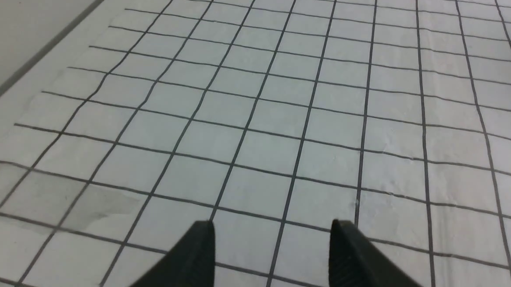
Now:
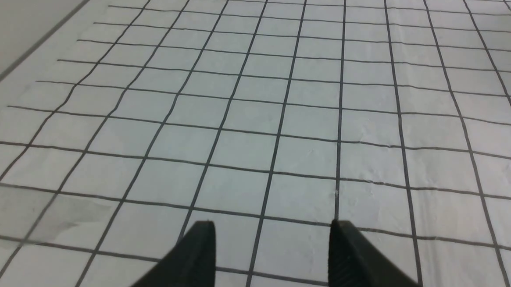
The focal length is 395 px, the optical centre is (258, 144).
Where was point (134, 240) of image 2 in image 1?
[161, 235]
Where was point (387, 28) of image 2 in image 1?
[416, 32]
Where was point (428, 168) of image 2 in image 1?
[449, 183]
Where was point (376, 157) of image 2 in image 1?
[398, 169]
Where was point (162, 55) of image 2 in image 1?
[191, 48]
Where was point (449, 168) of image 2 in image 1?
[470, 185]
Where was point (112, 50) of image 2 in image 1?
[143, 39]
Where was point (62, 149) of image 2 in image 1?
[94, 139]
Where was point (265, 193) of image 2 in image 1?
[287, 197]
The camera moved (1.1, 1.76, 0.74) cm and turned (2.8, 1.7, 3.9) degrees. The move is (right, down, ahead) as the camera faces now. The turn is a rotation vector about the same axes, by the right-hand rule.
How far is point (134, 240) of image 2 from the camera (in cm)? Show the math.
In image 1: (161, 235)
Lens distortion: small
Without the rotation = (161, 235) rotated by (-2.8, -1.7, -3.9) degrees = (154, 263)
Shift in y = 263 − 240 = 23 px
Pixels from centre = 263 − 144 = 119 px
Depth = (focal length × move down − pixels from centre × move ahead) ÷ shift = (395 × 1.76 − 119 × 0.74) ÷ 23 = (695.2 − 88.06) ÷ 23 = 607.14 ÷ 23 = 26.4 cm
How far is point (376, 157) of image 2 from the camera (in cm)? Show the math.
In image 1: (398, 169)
Lens distortion: small
Without the rotation = (398, 169) rotated by (-2.8, -1.7, -3.9) degrees = (387, 179)
Shift in y = 179 − 157 = 22 px
Pixels from centre = 179 − 144 = 35 px
Depth = (focal length × move down − pixels from centre × move ahead) ÷ shift = (395 × 1.76 − 35 × 0.74) ÷ 22 = (695.2 − 25.9) ÷ 22 = 669.3 ÷ 22 = 30.4 cm
